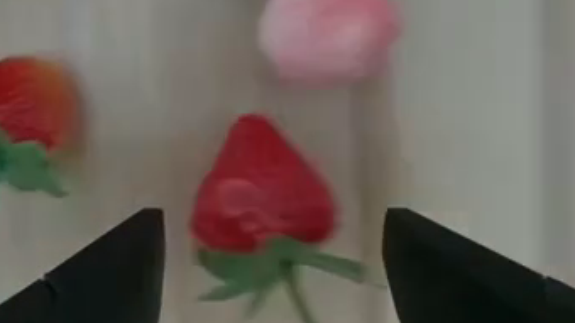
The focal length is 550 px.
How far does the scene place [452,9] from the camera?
13.6cm

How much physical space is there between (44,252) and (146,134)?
0.037 m

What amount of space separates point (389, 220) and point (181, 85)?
5.6cm

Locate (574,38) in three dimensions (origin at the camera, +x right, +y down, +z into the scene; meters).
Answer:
(0.070, -0.031, 0.141)

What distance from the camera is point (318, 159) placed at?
5.29 inches

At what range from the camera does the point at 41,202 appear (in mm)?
125

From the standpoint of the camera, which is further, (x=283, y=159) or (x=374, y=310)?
(x=374, y=310)

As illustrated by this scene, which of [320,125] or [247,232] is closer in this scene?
[247,232]

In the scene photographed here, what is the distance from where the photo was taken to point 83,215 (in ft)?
0.415

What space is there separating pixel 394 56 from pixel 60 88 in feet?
0.257

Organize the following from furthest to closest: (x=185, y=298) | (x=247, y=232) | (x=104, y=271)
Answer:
(x=185, y=298)
(x=247, y=232)
(x=104, y=271)

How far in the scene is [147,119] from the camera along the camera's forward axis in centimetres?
12.7

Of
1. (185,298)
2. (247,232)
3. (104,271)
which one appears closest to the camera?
(104,271)

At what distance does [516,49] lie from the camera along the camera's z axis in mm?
139

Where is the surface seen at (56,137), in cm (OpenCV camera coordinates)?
(-4.9, -0.5, 11.2)

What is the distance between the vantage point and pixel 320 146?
0.134 meters

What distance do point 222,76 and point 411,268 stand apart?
0.202 ft

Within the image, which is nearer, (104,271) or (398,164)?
(104,271)

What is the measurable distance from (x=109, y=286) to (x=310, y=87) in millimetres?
76

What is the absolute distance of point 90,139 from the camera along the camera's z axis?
0.410ft

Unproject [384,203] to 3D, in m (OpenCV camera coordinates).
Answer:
(0.023, 0.010, 0.138)

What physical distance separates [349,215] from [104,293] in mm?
79

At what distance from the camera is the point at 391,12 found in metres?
0.110
